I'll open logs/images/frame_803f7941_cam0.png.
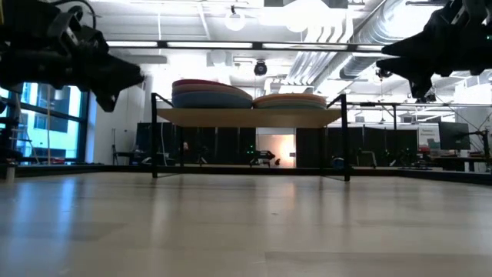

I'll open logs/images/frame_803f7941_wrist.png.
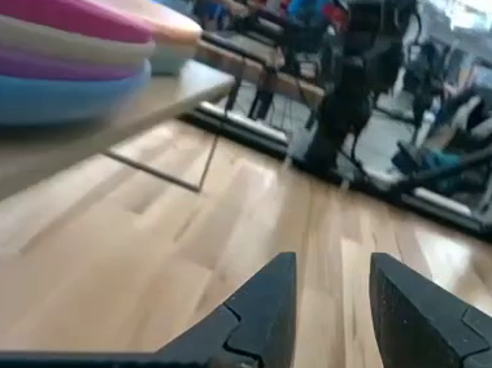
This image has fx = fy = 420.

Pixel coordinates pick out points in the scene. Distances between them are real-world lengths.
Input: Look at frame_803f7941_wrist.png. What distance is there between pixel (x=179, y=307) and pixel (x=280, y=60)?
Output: Roughly 1642 millimetres.
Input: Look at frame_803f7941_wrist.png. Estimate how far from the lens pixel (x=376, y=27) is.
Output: Roughly 547 millimetres from the viewpoint.
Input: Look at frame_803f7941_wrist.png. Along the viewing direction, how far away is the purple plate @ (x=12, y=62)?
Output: Maybe 156 millimetres.
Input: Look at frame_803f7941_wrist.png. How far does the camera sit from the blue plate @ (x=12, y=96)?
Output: 164 millimetres from the camera.
